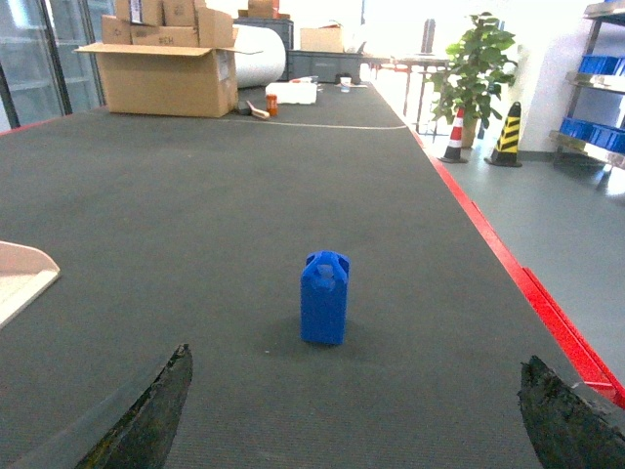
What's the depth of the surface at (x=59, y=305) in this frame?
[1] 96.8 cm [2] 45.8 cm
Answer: 2
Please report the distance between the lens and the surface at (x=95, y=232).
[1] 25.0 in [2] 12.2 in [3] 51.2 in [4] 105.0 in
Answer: 1
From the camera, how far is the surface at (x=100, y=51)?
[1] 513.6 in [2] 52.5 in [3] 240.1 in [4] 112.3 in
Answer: 2
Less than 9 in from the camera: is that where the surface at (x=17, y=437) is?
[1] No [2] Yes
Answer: 1
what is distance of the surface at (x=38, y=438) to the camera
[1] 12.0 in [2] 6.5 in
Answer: 1
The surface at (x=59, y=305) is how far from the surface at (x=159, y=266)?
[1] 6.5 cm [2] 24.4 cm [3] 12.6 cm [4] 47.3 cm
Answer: 3
